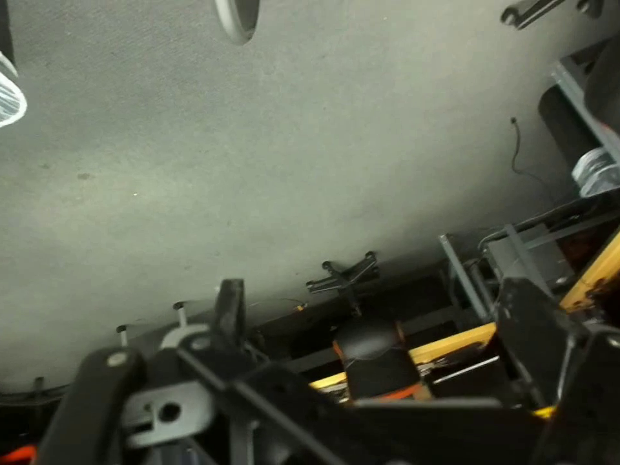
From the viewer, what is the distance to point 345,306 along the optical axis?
4.573m

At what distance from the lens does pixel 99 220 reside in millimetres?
2441

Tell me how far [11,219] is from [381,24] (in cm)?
193.5

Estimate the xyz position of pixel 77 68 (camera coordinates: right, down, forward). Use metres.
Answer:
(-0.828, -0.587, 1.642)

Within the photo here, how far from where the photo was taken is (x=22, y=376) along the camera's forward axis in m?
3.982

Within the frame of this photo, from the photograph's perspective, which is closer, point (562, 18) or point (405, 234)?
point (562, 18)

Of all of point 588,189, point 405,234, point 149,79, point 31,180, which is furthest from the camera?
point 405,234

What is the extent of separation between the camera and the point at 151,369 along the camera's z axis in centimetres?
10.9

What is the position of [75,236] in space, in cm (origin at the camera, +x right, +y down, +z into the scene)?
(-127.3, 1.9, 249.4)

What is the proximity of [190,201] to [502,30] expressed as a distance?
167.8cm

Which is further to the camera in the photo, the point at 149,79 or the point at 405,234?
the point at 405,234

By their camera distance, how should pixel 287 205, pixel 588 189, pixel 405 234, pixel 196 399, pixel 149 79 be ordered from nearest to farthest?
pixel 196 399
pixel 149 79
pixel 588 189
pixel 287 205
pixel 405 234

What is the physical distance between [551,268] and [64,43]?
140.96 inches

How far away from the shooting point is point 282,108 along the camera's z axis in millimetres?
2115

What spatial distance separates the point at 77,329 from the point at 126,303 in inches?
19.84

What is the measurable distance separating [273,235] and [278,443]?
3.028 m

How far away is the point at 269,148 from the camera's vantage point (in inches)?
91.35

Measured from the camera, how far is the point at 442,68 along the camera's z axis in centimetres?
219.0

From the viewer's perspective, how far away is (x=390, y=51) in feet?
6.571

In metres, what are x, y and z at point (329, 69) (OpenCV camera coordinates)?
(0.080, -0.682, 1.989)

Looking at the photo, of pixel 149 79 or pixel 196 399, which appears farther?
pixel 149 79

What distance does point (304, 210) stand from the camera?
2.933 metres

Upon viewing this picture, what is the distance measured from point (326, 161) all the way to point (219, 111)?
0.729 metres
